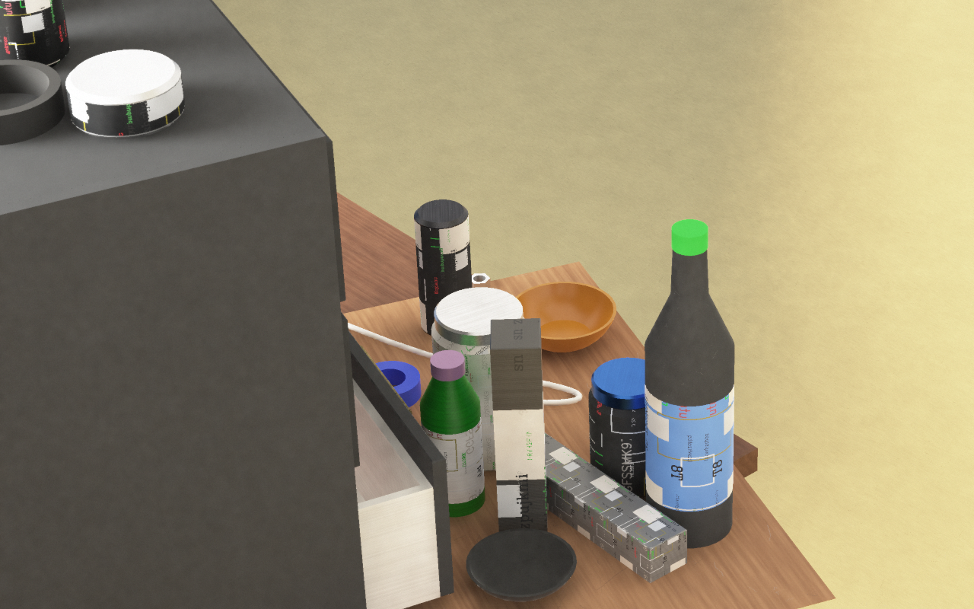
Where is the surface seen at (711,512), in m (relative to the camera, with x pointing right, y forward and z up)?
(0.195, 2.136, -0.180)

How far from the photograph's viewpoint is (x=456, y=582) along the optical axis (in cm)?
212.5

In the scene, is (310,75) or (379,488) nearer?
(379,488)

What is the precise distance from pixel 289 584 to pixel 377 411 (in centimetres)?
20.3

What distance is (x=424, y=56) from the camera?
15.203 ft

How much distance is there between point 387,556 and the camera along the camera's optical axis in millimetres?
2043

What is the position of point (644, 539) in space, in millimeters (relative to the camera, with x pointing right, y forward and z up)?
(134, 2105, -200)

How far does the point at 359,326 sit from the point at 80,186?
75.4 centimetres

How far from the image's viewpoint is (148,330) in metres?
1.814

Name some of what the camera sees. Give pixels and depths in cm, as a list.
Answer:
- bowl [521, 564]: 213.6 cm

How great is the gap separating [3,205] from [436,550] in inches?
20.58

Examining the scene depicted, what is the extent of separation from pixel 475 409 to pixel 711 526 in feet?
0.750

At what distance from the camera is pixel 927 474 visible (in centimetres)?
345.6

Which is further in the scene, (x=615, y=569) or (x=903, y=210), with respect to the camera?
(x=903, y=210)

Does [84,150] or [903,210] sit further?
[903,210]

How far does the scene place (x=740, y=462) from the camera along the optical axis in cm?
226.9

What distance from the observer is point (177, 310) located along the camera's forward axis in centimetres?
181.7

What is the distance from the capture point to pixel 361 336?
246.4cm
